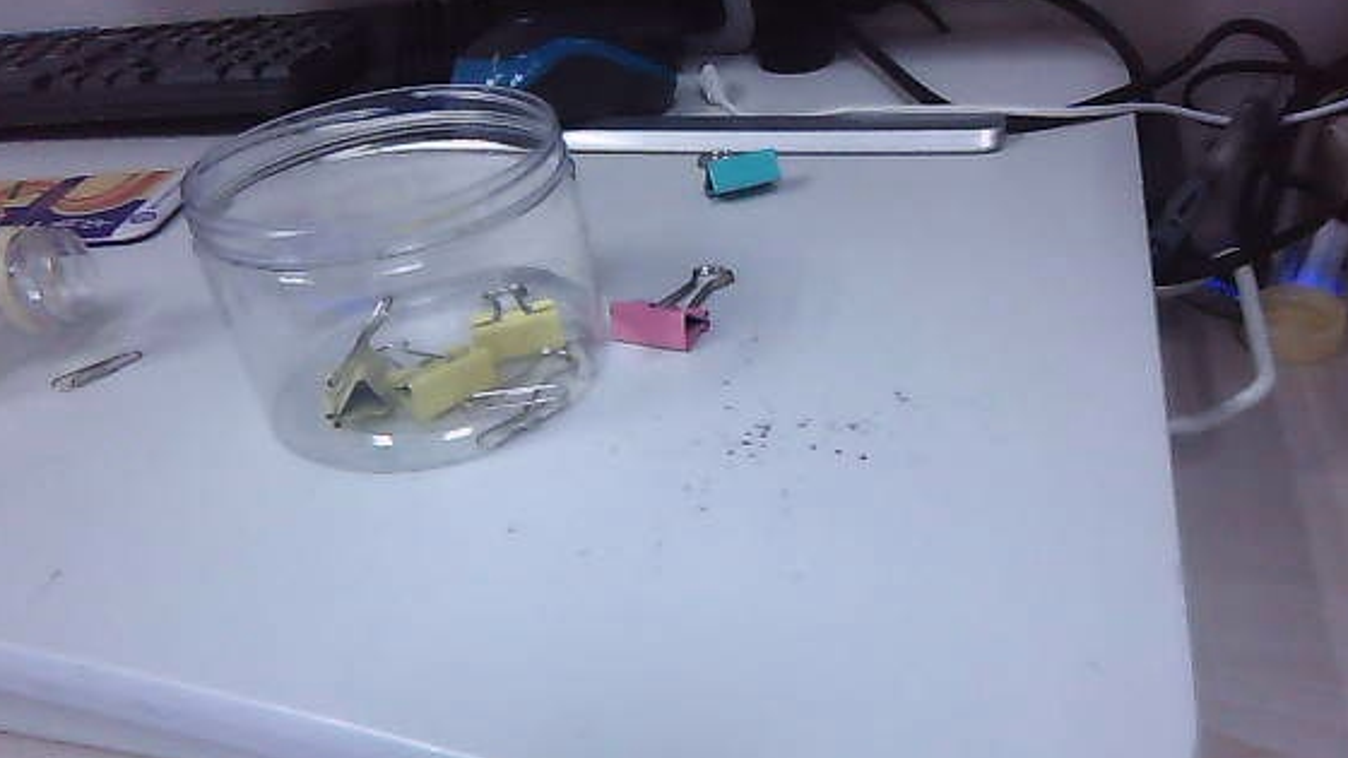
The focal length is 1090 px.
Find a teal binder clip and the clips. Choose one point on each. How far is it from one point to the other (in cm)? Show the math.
Teal binder clip: at (742, 169), depth: about 39.9 cm
Clips: at (460, 371), depth: about 27.7 cm
Gap in the image plane: about 11.7 cm
Depth gap = 39.9 - 27.7 = 12.2 cm
Distance = sqrt(gap in the image plane^2 + depth gap^2) = sqrt(11.7^2 + 12.2^2) = 16.9 cm
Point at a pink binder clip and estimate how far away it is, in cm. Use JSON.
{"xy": [663, 318], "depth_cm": 31.9}
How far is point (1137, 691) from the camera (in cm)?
20.5
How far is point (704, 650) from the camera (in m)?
0.22
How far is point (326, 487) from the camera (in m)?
0.28
